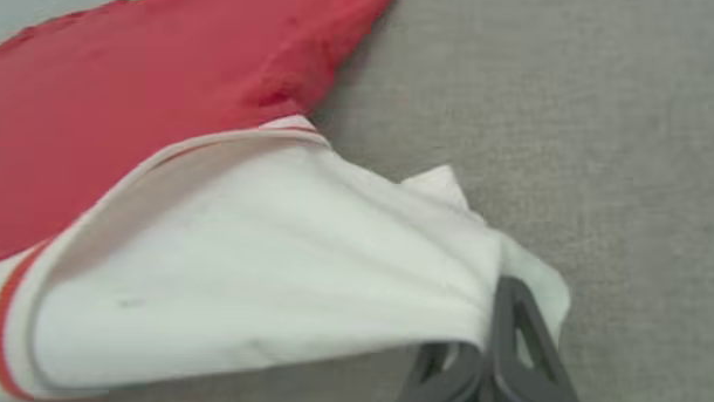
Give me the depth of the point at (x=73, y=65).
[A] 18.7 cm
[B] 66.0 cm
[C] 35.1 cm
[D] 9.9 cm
[C] 35.1 cm
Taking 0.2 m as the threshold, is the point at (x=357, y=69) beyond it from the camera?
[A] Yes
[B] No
[A] Yes
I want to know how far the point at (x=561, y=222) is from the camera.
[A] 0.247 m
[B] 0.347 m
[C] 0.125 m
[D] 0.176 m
[D] 0.176 m
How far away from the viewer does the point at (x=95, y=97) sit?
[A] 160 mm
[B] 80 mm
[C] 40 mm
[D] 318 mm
[D] 318 mm
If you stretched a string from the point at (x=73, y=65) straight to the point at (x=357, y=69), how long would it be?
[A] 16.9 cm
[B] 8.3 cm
[A] 16.9 cm
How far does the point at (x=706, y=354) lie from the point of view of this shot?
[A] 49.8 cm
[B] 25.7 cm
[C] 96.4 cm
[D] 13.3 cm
[D] 13.3 cm
